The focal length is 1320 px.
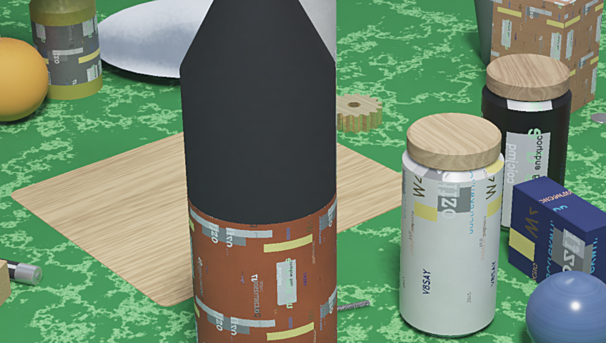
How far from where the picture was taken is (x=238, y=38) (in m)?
0.71

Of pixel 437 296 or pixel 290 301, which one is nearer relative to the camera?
pixel 290 301

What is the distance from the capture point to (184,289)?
0.97m

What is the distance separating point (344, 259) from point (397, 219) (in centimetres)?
7.5

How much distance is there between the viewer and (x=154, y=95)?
1285 mm

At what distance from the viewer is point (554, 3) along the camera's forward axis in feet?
3.83

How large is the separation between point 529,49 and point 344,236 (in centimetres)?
29.1

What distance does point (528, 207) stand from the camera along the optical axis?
95.6 cm

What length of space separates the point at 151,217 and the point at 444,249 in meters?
0.29

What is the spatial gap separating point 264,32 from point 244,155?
68mm

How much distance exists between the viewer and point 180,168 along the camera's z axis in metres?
1.14

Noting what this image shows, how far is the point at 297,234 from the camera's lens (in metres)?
0.75

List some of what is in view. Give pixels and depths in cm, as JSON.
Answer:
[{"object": "box", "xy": [555, 231], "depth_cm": 93.5}, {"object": "jar", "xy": [450, 224], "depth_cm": 86.3}]

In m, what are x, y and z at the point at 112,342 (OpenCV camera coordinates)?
(-0.131, 0.118, 0.912)

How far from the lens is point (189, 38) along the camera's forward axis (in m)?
1.41

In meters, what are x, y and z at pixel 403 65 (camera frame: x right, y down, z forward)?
(0.102, -0.108, 1.342)

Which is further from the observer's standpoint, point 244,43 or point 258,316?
point 258,316

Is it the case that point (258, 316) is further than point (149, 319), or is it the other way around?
point (149, 319)
